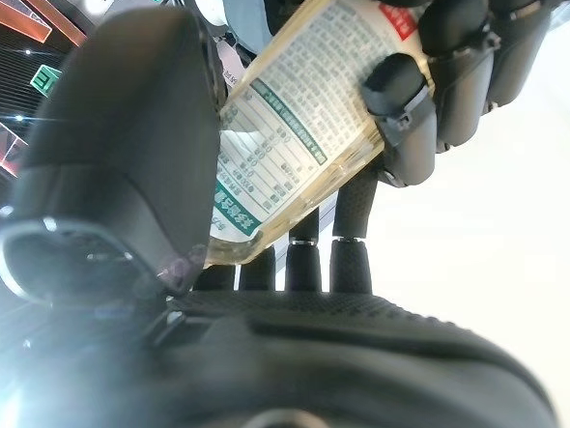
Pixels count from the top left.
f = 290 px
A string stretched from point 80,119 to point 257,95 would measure 0.050 meters.
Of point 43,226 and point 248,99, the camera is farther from point 248,99.
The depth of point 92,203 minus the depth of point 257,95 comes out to -0.043 meters.
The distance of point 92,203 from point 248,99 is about 0.056 meters.
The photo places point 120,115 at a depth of 0.047 meters.
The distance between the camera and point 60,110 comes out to 0.047 meters.
